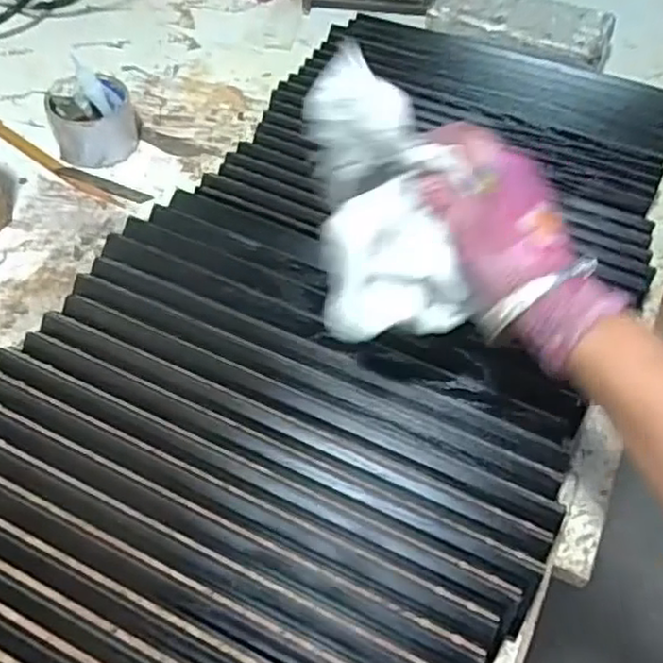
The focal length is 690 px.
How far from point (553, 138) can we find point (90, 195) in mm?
471

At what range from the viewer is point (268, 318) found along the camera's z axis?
0.535 metres

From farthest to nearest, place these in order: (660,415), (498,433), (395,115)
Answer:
(498,433) > (395,115) > (660,415)

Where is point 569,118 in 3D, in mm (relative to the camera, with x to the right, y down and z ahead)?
(252, -226, 730)

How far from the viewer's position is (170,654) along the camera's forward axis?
0.383m

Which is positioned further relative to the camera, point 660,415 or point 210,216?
point 210,216

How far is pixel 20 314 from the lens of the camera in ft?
1.891

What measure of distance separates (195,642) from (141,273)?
0.950ft

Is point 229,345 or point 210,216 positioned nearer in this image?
point 229,345

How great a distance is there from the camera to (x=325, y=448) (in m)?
0.467

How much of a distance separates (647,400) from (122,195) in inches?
21.39

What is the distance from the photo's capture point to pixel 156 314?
530 mm

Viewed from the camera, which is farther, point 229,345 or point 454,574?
point 229,345

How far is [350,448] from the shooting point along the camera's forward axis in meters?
0.467

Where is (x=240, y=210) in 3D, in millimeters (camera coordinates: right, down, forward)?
(-82, -109, 620)

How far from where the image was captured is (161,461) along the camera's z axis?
45.4cm

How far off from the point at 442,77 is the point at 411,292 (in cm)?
45.3

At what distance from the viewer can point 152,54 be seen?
85.3cm

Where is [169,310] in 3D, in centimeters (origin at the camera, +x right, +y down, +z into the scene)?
(-12.5, -1.6, 53.2)

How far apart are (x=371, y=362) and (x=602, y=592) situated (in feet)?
3.216

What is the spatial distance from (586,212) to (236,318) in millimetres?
344

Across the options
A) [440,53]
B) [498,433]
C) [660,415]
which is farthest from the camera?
[440,53]

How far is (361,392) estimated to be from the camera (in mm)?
496
